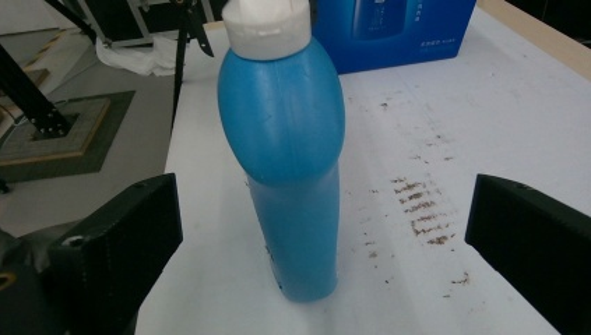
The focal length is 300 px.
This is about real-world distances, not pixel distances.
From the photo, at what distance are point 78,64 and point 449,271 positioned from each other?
2.386 metres

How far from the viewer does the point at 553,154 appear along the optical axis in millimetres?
293

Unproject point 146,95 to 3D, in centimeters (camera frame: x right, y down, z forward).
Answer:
(-80.0, -38.5, 161.4)

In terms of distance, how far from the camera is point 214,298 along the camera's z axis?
23.1 cm

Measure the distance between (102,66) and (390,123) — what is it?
6.901ft

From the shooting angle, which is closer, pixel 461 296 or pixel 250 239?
pixel 461 296

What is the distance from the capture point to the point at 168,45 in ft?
5.630

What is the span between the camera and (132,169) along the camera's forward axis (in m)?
1.255

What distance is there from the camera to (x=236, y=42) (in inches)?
4.29

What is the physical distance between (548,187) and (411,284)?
161 millimetres

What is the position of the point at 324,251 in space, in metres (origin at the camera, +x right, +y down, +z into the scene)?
(0.016, 0.047, 0.169)

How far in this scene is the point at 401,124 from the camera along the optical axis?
33.9 cm

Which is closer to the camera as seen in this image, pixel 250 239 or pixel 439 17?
pixel 250 239

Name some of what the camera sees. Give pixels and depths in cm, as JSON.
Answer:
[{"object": "box", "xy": [389, 27], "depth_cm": 37.6}, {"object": "bottle", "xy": [285, 161], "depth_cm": 11.2}]

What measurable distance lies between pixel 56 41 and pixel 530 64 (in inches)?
112.17

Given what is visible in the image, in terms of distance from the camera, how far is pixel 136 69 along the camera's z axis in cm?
174.9

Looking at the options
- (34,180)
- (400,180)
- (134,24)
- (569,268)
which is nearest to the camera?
(569,268)

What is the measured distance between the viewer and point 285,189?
0.390 feet
